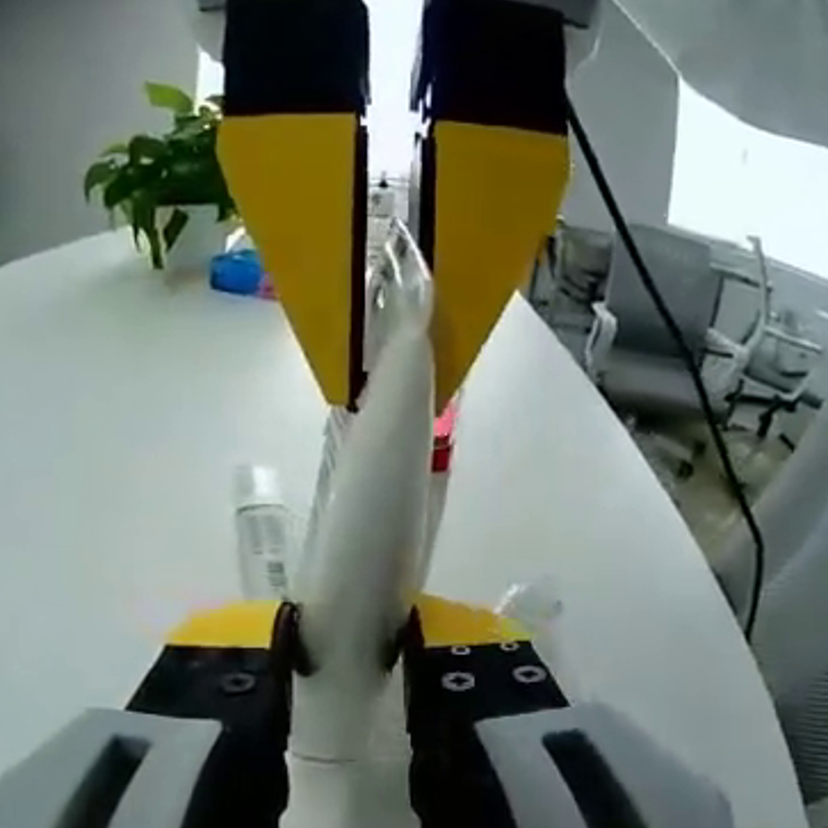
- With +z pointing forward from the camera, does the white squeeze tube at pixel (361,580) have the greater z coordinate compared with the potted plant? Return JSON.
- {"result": "no"}
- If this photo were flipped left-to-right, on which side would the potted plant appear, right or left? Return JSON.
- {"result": "right"}
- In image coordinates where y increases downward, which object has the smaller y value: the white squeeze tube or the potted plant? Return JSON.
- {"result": "the potted plant"}
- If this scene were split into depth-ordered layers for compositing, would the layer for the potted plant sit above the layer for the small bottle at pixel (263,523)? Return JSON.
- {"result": "no"}
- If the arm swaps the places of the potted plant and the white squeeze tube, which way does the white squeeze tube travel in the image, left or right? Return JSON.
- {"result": "left"}
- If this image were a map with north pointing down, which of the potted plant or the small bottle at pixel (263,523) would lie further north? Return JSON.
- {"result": "the small bottle"}
